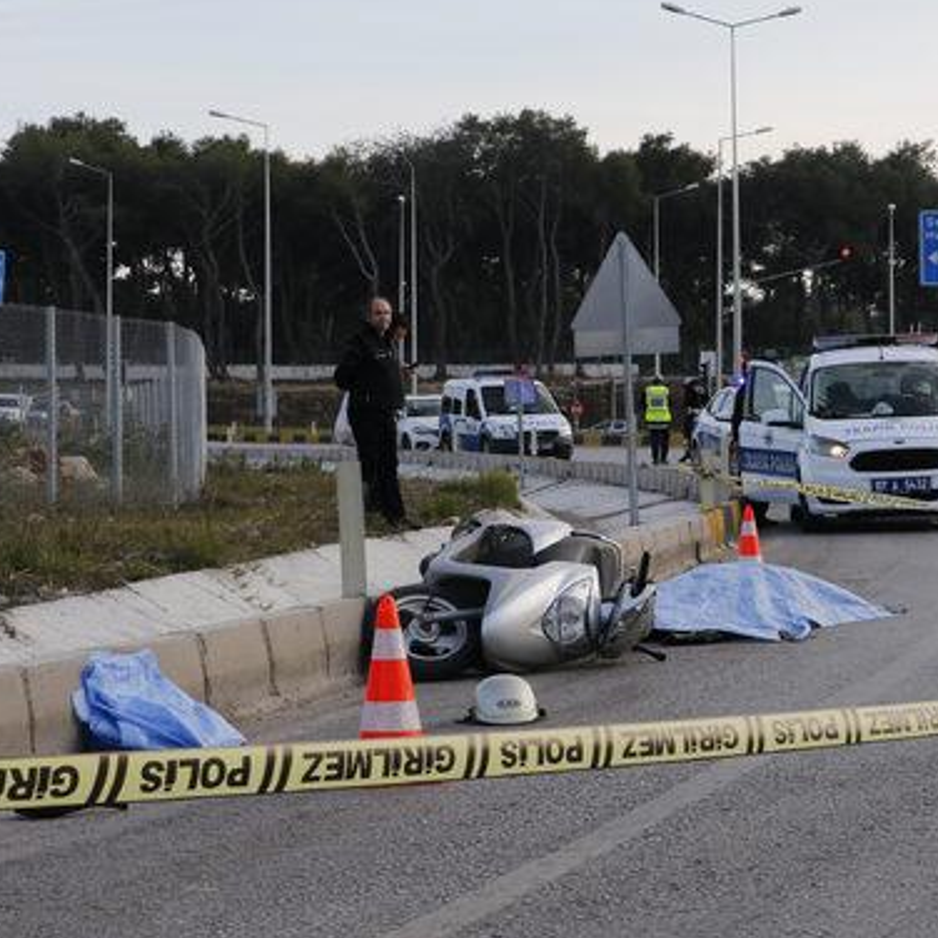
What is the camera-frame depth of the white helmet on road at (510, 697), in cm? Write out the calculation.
Edges: (467, 712), (545, 712)
Actual size across the view ≈ 29.9 cm
Size in the image = 545 - 467 = 78 px
Focal length ≈ 2270 px
Distance = focal length × actual size / size in the image = 2270 × 29.9 / 78 = 870.2 cm
